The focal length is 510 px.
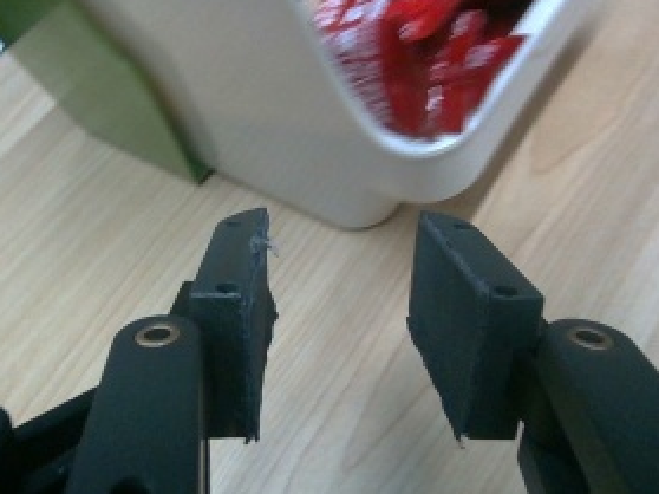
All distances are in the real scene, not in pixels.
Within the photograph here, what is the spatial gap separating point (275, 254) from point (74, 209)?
13.1cm

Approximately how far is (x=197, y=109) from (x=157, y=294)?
0.252 feet

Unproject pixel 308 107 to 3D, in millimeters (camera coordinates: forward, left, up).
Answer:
(123, 5, 33)

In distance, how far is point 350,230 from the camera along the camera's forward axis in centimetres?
18.5

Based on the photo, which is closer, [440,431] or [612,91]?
[440,431]

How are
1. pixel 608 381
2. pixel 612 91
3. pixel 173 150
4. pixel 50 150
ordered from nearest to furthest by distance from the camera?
1. pixel 608 381
2. pixel 612 91
3. pixel 173 150
4. pixel 50 150

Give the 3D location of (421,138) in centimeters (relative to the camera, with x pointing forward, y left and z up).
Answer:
(11.6, -2.0, 2.4)

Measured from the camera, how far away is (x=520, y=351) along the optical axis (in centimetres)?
7.5

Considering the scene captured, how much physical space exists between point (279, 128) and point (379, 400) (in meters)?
0.082

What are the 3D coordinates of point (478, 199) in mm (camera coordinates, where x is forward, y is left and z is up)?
(174, -49, 16)

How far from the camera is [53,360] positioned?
0.663 feet

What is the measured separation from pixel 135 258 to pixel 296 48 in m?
0.145

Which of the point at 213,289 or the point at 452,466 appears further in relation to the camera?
the point at 452,466

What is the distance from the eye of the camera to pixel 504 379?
77mm

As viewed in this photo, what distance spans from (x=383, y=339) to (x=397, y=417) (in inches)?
0.94

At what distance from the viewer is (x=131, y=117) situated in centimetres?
20.3

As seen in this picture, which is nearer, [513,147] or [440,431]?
[440,431]

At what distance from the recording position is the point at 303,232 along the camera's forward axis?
0.631ft

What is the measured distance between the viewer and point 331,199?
0.549ft

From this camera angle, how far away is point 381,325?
0.161 meters

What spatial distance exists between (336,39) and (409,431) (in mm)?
102

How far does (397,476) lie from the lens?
13.5cm

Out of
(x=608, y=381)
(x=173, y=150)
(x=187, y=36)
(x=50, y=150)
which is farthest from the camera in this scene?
(x=50, y=150)
